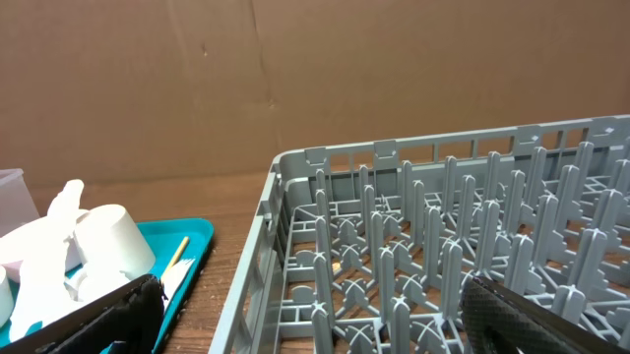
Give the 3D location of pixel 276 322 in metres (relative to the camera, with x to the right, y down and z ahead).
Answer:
(-0.033, 0.135, 0.293)

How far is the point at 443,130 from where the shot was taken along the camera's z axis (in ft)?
1.926

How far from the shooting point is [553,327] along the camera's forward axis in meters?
0.062

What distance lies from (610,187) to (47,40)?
0.879 meters

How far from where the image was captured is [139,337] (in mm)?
83

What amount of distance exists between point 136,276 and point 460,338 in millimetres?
354

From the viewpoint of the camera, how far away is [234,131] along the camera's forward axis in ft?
2.040

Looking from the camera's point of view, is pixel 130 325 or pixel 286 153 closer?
pixel 130 325

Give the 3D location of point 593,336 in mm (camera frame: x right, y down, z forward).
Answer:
(53, 30, 60)

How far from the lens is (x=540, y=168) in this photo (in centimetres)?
37.9

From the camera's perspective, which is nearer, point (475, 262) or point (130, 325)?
point (130, 325)

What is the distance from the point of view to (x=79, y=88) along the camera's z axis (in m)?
0.610

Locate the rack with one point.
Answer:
[444,245]

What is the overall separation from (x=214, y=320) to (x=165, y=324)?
0.046 meters

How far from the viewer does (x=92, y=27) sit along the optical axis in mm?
557

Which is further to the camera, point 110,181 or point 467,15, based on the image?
point 110,181

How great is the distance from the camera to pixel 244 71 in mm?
568

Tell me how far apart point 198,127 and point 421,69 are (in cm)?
42.7
